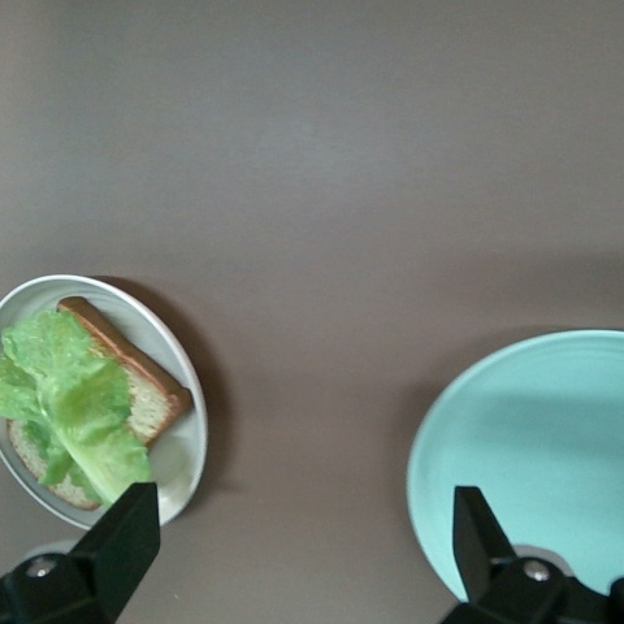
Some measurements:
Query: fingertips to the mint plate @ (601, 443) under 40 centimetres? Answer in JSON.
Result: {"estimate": true}
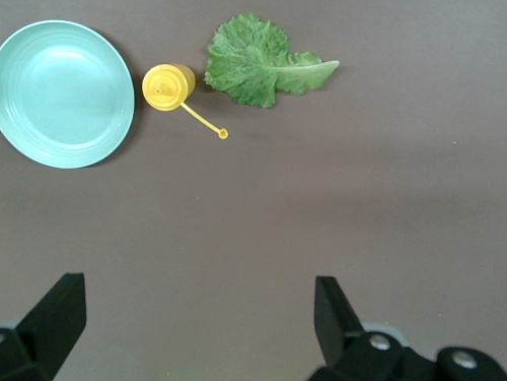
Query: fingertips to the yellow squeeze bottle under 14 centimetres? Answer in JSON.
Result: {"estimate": false}
